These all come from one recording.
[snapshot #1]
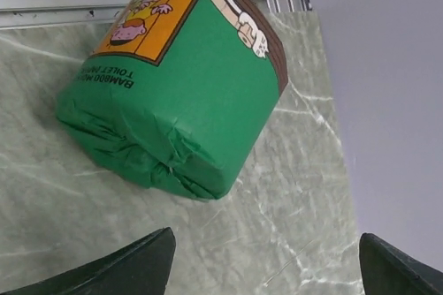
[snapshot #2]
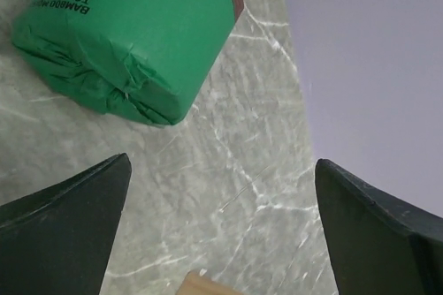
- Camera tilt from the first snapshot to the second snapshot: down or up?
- down
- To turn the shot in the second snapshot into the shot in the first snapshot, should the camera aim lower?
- no
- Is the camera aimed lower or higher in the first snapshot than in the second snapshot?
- higher
